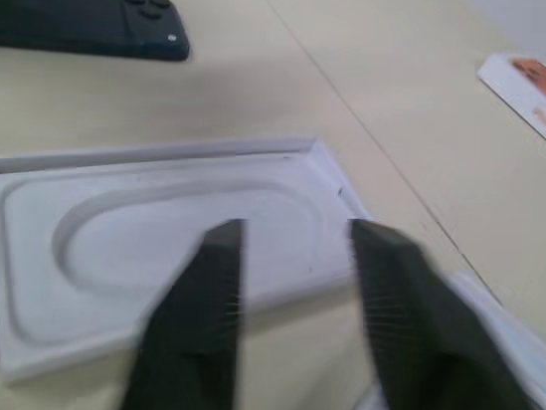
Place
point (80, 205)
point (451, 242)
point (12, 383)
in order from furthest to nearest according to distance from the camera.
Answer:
point (451, 242) > point (80, 205) > point (12, 383)

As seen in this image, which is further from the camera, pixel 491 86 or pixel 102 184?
pixel 491 86

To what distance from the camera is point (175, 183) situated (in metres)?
0.204

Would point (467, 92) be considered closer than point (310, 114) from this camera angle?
No

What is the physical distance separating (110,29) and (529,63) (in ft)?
1.532

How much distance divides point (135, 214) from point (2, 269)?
58mm

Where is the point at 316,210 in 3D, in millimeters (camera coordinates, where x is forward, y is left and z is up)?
(226, -25, -3)

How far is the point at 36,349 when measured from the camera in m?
0.133

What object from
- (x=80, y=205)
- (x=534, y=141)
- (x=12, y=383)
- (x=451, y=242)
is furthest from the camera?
(x=534, y=141)

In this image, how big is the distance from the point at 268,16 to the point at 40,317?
32.9cm

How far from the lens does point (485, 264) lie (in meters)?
0.247

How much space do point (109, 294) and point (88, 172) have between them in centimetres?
6.9

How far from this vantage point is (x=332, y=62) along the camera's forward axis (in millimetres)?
352

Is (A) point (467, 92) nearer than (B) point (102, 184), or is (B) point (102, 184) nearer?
(B) point (102, 184)

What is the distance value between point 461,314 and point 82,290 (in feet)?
0.451

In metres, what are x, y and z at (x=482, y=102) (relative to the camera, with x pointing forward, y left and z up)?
(0.404, -0.214, 0.105)

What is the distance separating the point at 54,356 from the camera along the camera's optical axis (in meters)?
0.134

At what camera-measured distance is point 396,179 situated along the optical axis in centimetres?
27.2

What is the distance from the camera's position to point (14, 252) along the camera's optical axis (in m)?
0.154

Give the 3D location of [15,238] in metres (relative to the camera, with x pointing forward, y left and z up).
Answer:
(0.157, 0.106, -0.014)

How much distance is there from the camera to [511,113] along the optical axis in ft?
1.329

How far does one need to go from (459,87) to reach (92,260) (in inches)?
15.41

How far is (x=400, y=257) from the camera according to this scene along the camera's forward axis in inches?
3.00
